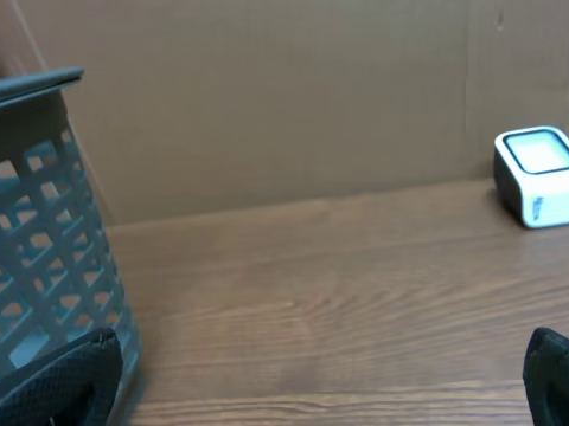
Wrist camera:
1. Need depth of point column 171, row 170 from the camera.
around 682 mm
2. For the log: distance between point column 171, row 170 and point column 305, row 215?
around 252 mm
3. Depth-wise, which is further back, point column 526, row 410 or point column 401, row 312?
point column 401, row 312
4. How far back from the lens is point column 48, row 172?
around 264 mm
